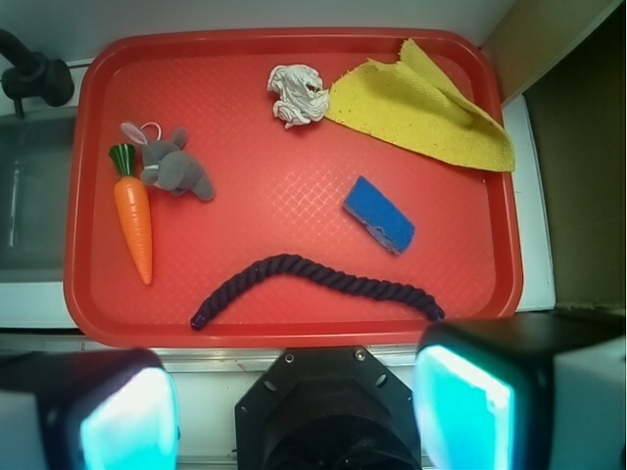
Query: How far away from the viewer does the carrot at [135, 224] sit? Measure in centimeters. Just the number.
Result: 27.1
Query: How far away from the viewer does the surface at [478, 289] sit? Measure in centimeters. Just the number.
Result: 29.2
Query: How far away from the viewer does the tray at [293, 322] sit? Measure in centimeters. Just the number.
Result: 28.4
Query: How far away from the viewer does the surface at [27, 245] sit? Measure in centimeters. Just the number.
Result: 29.3
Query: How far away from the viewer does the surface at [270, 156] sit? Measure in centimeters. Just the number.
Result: 30.1
